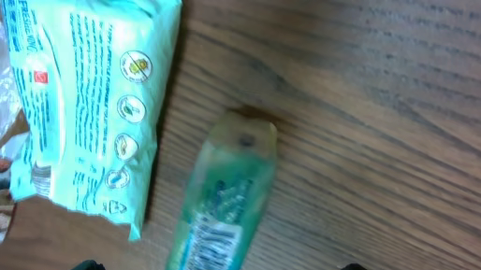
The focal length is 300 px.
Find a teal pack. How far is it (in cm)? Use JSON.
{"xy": [228, 187], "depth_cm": 10.1}
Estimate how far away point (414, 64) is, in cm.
12.1
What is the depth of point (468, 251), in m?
0.140
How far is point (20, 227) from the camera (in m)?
0.209
